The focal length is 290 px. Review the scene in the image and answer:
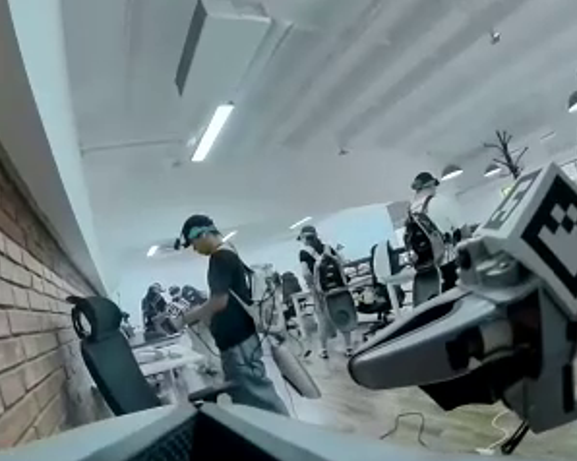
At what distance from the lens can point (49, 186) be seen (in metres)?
0.60

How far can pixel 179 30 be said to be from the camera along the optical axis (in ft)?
6.83

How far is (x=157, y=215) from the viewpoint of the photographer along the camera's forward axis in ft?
13.72

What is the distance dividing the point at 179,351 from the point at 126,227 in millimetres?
3112

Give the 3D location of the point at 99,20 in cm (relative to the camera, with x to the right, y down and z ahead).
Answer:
(-125.8, -164.4, 164.2)

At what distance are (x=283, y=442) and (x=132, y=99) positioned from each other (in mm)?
3207

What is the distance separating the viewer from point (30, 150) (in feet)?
1.45

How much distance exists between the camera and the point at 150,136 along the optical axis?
3124mm

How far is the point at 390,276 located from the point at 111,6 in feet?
12.09

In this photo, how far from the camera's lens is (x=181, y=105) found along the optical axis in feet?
9.57

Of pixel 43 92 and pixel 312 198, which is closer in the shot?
pixel 43 92

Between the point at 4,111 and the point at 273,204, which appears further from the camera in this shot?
the point at 273,204

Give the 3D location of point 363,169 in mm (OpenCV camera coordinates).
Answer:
(1414, -1139, 5715)

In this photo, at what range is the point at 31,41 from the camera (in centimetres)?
32.2

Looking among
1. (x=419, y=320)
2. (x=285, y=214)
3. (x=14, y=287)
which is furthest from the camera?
(x=285, y=214)

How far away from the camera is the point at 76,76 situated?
6.418 ft

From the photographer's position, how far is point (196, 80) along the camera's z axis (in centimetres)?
230.3

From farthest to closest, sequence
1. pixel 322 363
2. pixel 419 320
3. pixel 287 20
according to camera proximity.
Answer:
pixel 322 363 → pixel 287 20 → pixel 419 320

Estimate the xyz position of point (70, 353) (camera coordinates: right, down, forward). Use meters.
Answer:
(-0.804, 0.473, 0.835)

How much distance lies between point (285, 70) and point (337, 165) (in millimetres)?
2409

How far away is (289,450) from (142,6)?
8.574 feet

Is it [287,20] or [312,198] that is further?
[312,198]

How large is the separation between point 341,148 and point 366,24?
2.57 meters
